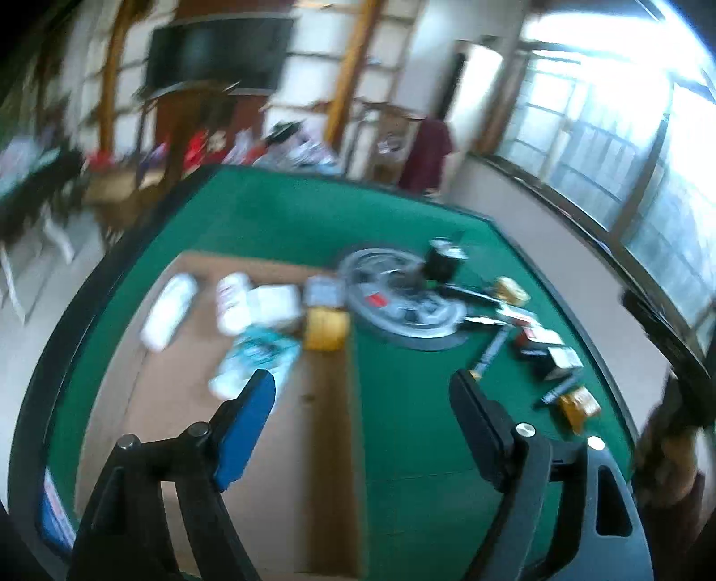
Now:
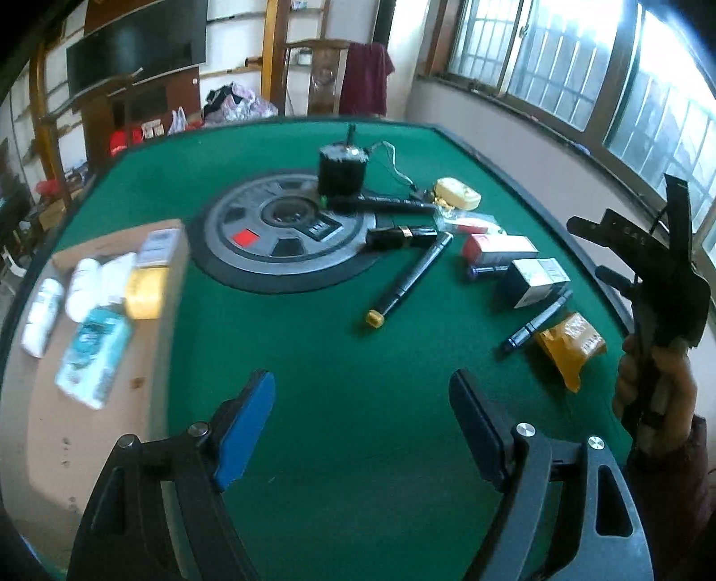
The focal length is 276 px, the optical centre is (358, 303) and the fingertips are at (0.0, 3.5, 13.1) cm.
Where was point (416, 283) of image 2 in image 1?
[492, 356]
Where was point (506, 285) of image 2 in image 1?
[541, 364]
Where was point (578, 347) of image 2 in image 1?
[583, 409]
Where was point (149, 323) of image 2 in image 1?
[315, 352]
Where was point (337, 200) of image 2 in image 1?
[440, 286]
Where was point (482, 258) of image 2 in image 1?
[528, 344]
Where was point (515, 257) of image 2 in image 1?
[549, 345]
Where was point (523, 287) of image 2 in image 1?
[552, 366]
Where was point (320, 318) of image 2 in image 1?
[437, 372]
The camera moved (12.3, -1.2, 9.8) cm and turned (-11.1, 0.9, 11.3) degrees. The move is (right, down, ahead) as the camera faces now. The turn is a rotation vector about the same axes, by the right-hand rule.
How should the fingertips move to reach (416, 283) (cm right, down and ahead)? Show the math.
In image 1: (492, 356)
Lens distortion: too large to triangulate
Depth by eye ≈ 23.6 cm
Right of the camera = (x − centre x) × depth ÷ focal length = (416 − 358) × 23.6 ÷ 276 = 5.0 cm
Down from the camera = (y − centre y) × depth ÷ focal length = (283 − 303) × 23.6 ÷ 276 = -1.7 cm
From the fingertips = (right, down, depth) − fingertips = (5.0, -1.7, 23.6) − (0.0, 3.5, 13.1) = (5.0, -5.2, 10.5) cm
Would the fingertips close on that exact spot? no
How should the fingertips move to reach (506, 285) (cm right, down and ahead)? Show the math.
In image 1: (541, 364)
Lens distortion: too large to triangulate
Depth by eye ≈ 24.6 cm
Right of the camera ≈ 14.7 cm
Down from the camera ≈ -1.9 cm
From the fingertips = (right, down, depth) − fingertips = (14.7, -1.9, 24.6) − (0.0, 3.5, 13.1) = (14.7, -5.4, 11.5) cm
Would the fingertips close on that exact spot? no
